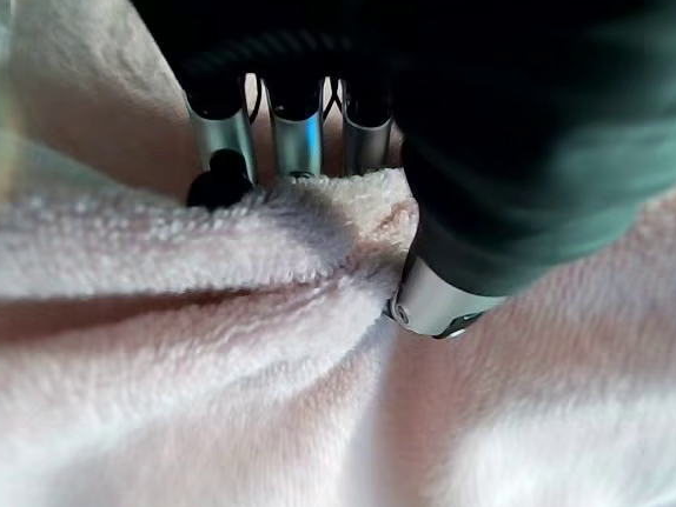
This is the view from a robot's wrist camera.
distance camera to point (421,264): 79mm
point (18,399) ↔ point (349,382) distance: 108mm
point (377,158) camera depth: 126mm
